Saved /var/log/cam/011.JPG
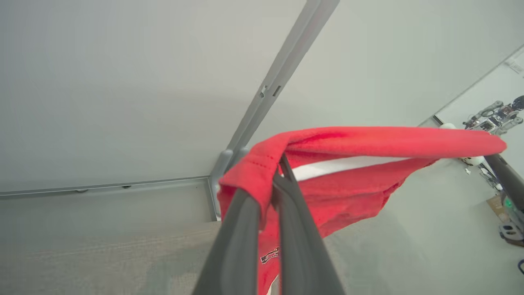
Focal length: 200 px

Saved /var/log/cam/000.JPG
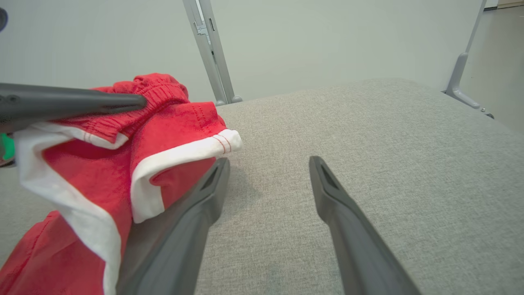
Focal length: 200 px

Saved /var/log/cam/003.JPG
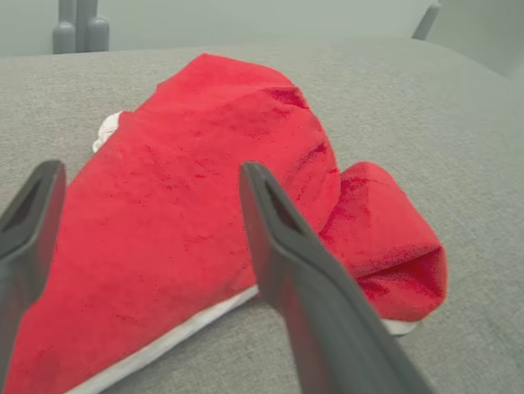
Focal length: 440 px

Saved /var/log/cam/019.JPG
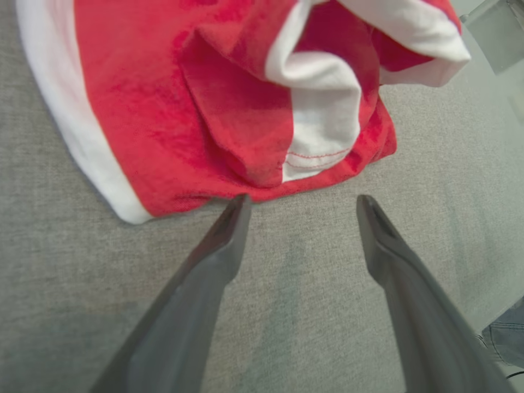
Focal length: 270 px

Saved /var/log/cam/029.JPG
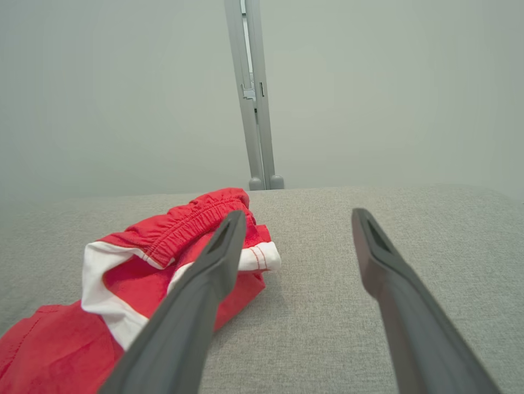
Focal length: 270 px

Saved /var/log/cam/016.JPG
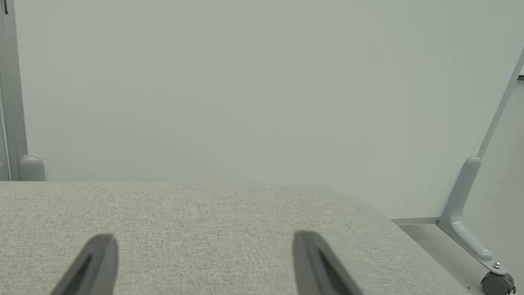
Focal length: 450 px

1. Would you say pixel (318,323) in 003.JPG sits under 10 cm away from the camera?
Yes
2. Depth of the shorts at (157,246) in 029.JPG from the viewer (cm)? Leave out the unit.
21.2
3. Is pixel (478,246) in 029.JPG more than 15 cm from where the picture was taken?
Yes
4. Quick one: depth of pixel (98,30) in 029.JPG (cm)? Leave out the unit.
60.6
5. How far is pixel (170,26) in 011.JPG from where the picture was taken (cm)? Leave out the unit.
29.4
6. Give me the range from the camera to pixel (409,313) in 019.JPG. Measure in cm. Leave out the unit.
6.3
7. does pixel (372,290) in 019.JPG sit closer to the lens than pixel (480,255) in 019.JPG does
Yes
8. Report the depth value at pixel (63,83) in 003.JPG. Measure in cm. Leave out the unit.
30.1
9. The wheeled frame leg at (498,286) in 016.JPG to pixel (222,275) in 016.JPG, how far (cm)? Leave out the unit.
96.5
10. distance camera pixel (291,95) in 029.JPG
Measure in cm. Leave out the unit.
62.6
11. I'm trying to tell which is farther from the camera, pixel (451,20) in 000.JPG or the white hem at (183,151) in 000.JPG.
pixel (451,20) in 000.JPG
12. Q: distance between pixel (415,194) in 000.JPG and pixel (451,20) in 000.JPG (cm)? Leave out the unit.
87.0
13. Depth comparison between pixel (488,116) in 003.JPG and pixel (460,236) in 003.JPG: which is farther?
pixel (488,116) in 003.JPG
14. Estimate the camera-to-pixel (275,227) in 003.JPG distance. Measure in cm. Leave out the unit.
9.3
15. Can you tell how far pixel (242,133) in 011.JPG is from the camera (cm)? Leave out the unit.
54.6
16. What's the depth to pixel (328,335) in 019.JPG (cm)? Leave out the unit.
13.2
